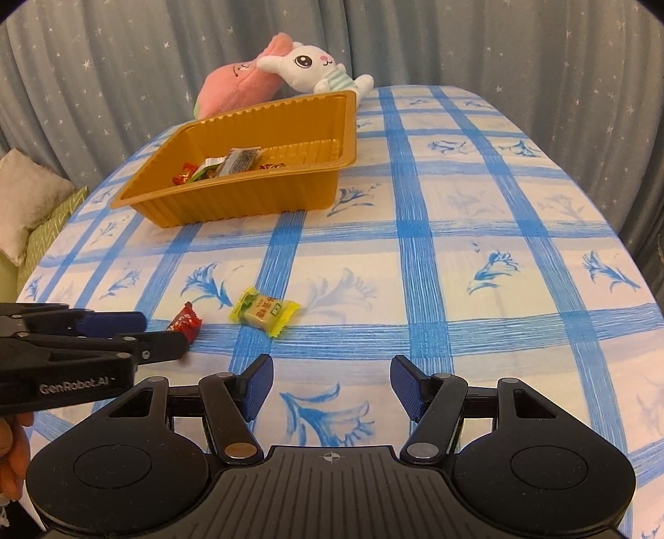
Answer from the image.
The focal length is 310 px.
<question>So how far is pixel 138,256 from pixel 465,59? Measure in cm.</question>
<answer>80.8 cm or so.</answer>
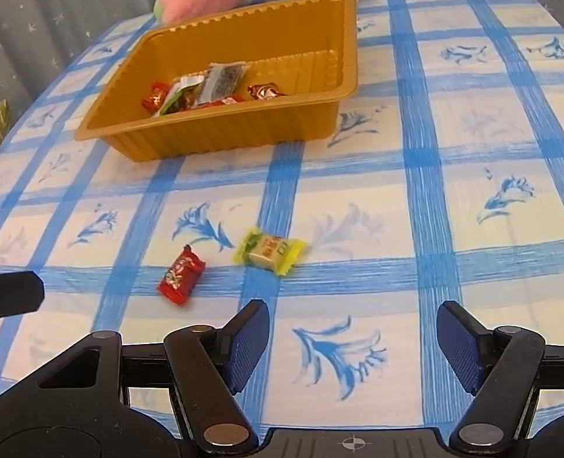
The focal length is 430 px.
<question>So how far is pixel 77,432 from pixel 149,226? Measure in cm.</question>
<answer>31.6 cm or so.</answer>
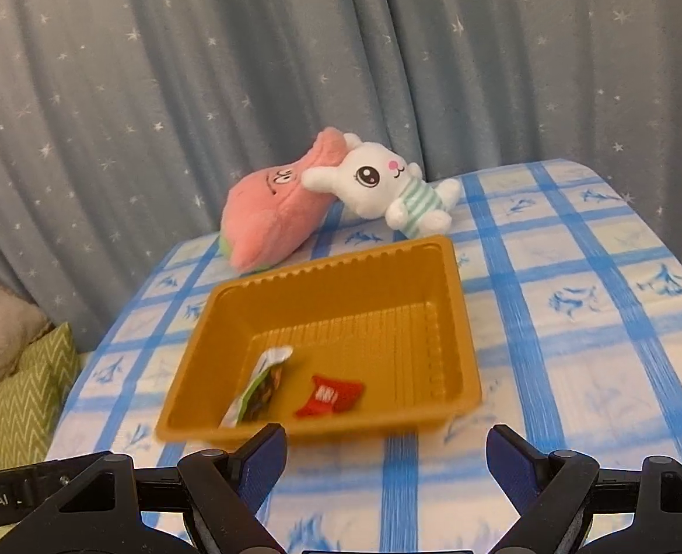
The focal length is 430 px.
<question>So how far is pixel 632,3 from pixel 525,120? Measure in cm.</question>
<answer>31.4 cm or so.</answer>
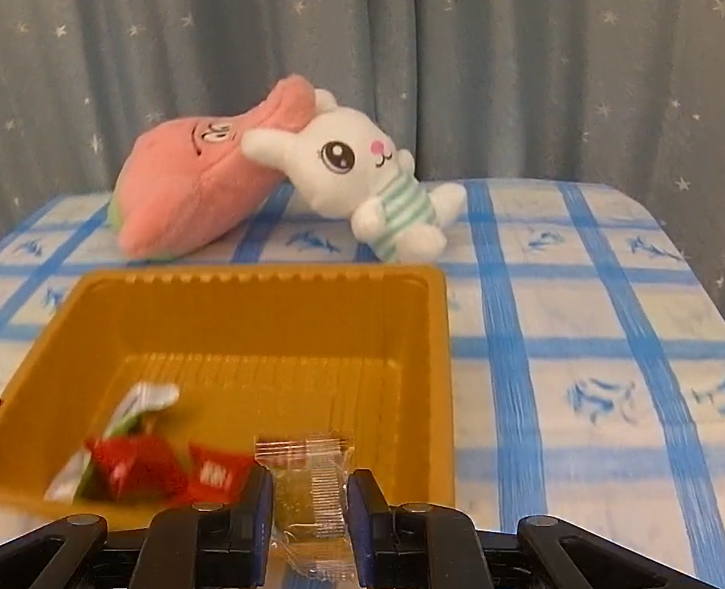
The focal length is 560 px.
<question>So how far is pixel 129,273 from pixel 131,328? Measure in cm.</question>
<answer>4.3 cm or so.</answer>
